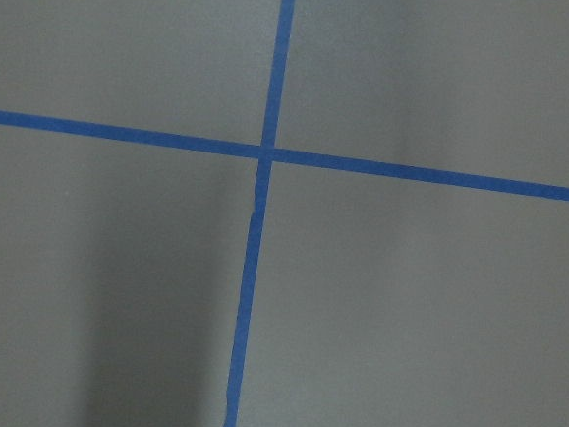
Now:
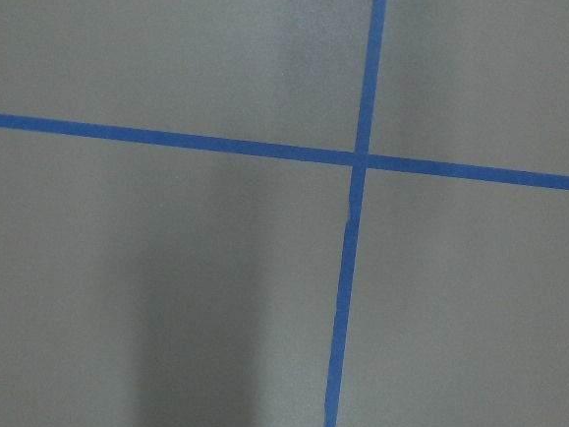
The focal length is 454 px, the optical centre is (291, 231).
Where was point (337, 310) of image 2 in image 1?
[241, 301]
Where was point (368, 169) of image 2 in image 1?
[274, 162]
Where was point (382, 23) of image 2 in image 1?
[290, 19]
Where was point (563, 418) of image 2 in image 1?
[459, 408]
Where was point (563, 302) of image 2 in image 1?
[460, 295]
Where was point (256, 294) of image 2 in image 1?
[161, 284]
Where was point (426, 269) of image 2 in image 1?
[329, 261]
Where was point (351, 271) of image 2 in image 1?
[255, 262]
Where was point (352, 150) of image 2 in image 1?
[258, 143]
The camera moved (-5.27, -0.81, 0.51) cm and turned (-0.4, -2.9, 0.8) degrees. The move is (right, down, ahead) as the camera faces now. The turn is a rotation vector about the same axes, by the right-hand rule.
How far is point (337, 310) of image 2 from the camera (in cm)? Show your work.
Match in image 1: (241, 301)
Lens distortion: small
Without the rotation = (241, 301) rotated by (0.4, 2.9, -0.8) degrees = (265, 298)
Parallax in x = 265 - 337 = -72 px
Pixels from centre = 265 - 291 = -26 px
Depth = (focal length · move right - pixels from centre · move ahead) / parallax = (454 · (-5.27) - (-26) · 0.51) / (-72) = (-2392.58 - (-13.26)) / (-72) = -2379.32 / (-72) = 33.0 cm
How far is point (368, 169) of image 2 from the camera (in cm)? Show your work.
Match in image 1: (274, 162)
Lens distortion: small
Without the rotation = (274, 162) rotated by (0.4, 2.9, -0.8) degrees = (296, 159)
Parallax in x = 296 - 368 = -72 px
Pixels from centre = 296 - 291 = 5 px
Depth = (focal length · move right - pixels from centre · move ahead) / parallax = (454 · (-5.27) - 5 · 0.51) / (-72) = (-2392.58 - 2.55) / (-72) = -2395.13 / (-72) = 33.3 cm
